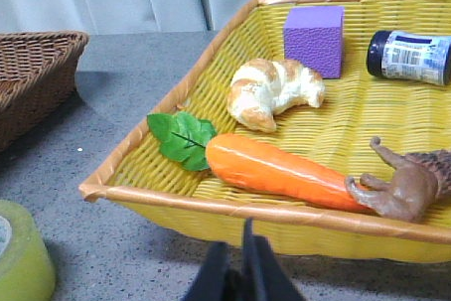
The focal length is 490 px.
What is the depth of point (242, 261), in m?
0.101
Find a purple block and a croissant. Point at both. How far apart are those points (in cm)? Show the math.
Purple block: pixel (314, 28), depth ≈ 50.6 cm
Croissant: pixel (267, 85), depth ≈ 46.8 cm
Offset in the image plane ≈ 8.2 cm
Depth offset = 50.6 - 46.8 = 3.8 cm
Total distance = √(offset in the image plane² + depth offset²) = √(8.2² + 3.8²) = 9.0 cm
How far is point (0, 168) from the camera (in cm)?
50.1
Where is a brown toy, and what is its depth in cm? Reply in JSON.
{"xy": [430, 177], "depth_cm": 33.3}
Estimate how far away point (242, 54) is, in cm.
55.0
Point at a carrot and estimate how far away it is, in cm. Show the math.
Position in the image: (245, 162)
Edges: (205, 150), (350, 196)
Apparent span = √((350 - 205)² + (196 - 150)²) = 152 px
Real span ≈ 11.8 cm
Depth = focal length · real span / apparent span = 490 · 11.8 / 152 = 38.0 cm
